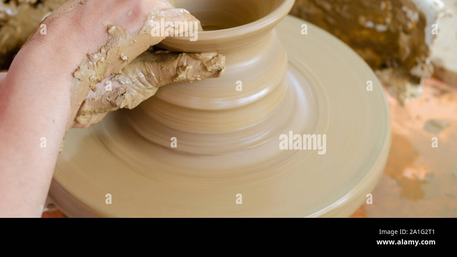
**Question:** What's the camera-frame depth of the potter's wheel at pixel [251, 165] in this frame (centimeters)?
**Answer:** Its depth is about 69.9 cm.

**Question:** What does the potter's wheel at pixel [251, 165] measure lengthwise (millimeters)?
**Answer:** My estimate is 300 mm.

